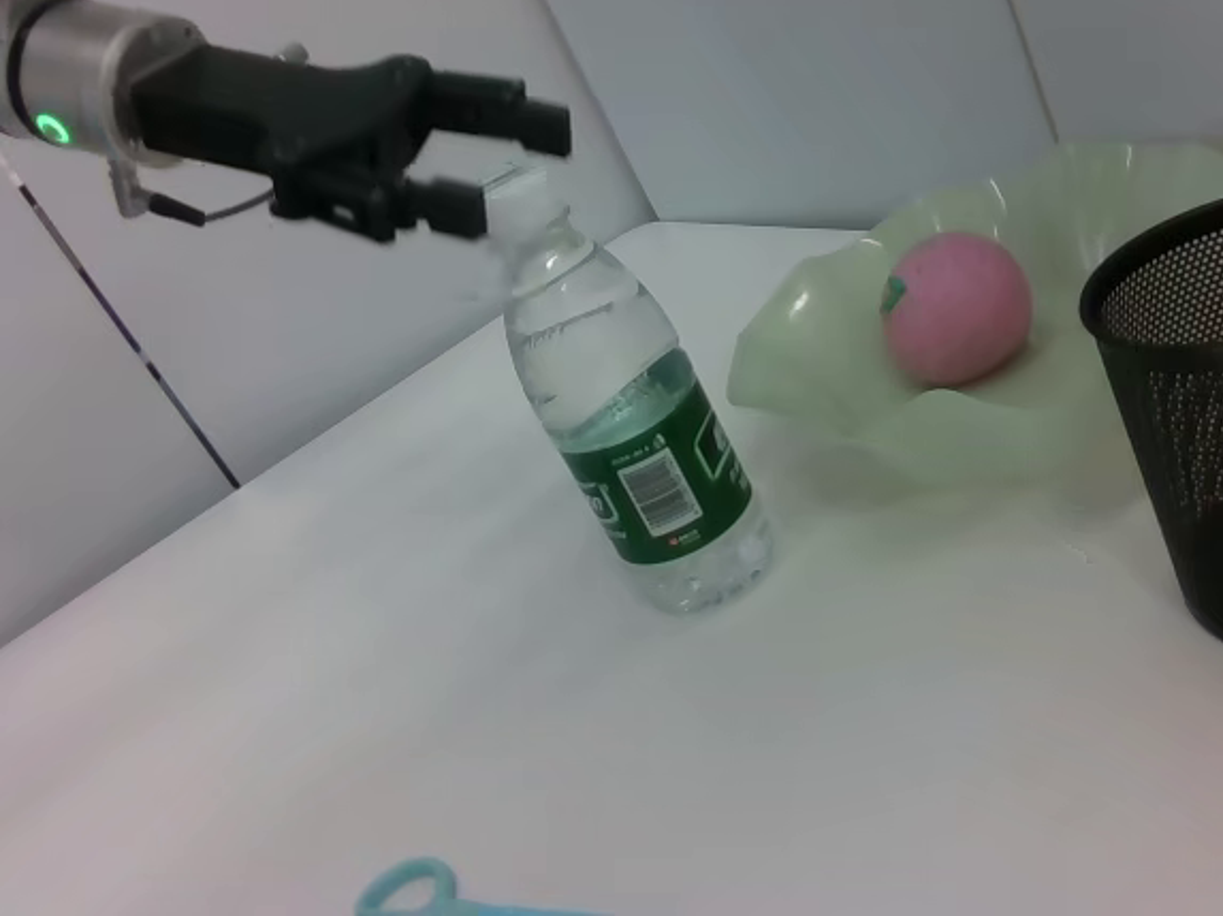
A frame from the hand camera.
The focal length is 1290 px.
### If this image loads line by line from the top down, which of the scissors or the bottle at x=620, y=402 appears on screen first?
the bottle

### If I nudge the bottle at x=620, y=402 closer to the scissors, which way does it travel in the photo, left or right?
left

### With 12 o'clock as straight ahead, which is closer to the direction of the scissors for a viewer in front of the camera looking back at it: 3 o'clock or 9 o'clock?
3 o'clock

